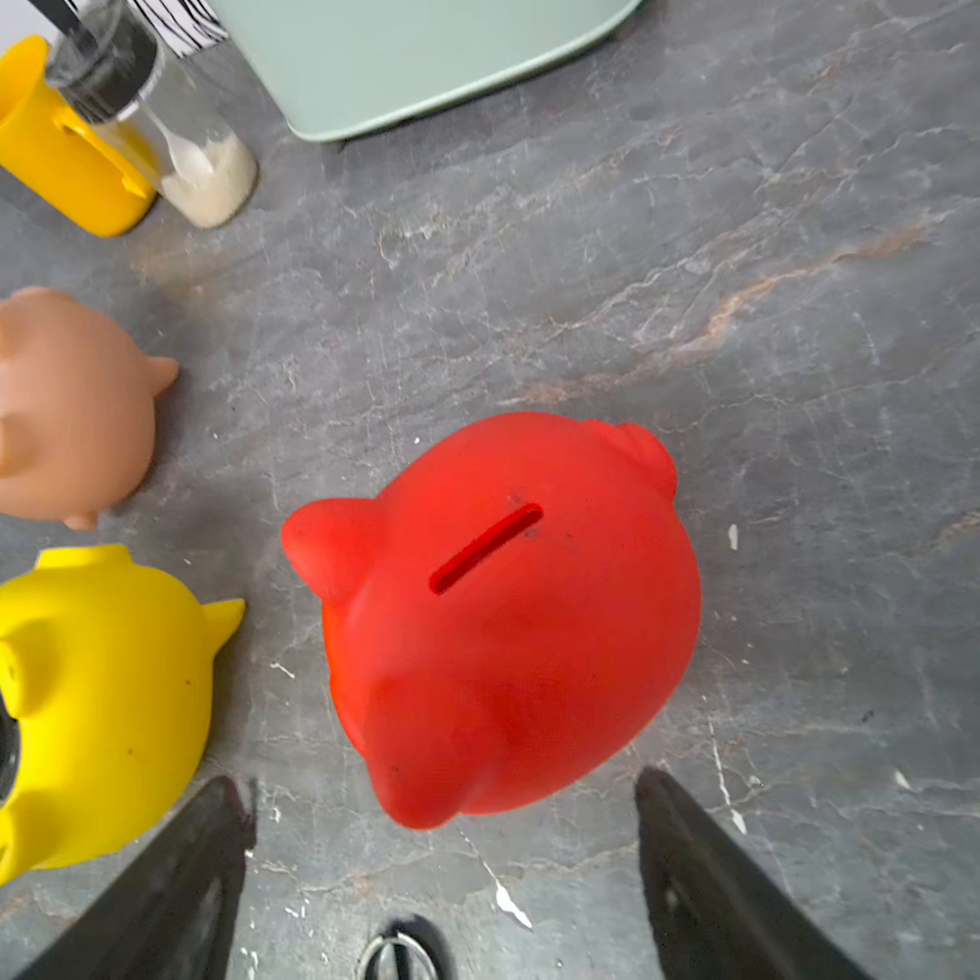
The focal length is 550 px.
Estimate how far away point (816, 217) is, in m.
0.226
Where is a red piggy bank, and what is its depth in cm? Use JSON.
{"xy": [505, 586], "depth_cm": 12.9}
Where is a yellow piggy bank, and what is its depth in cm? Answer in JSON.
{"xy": [59, 688], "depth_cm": 19.4}
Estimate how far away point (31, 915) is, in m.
0.284
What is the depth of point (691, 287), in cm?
23.8
